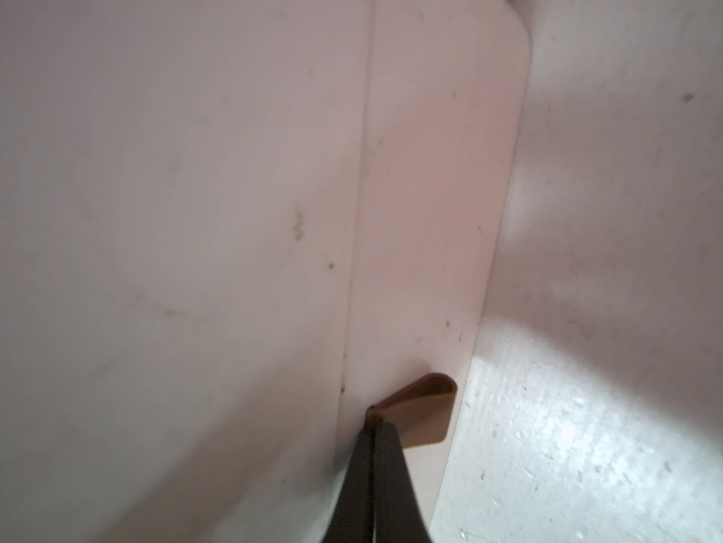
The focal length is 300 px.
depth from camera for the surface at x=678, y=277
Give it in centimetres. 8.1 centimetres.
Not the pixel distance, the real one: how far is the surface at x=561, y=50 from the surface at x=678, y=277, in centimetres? About 7.3 centimetres.
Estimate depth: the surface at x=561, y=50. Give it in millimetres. Looks like 94 millimetres.
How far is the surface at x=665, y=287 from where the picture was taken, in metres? About 0.083 metres.
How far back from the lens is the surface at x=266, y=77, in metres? I'd estimate 0.050 metres.
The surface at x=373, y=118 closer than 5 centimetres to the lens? nope
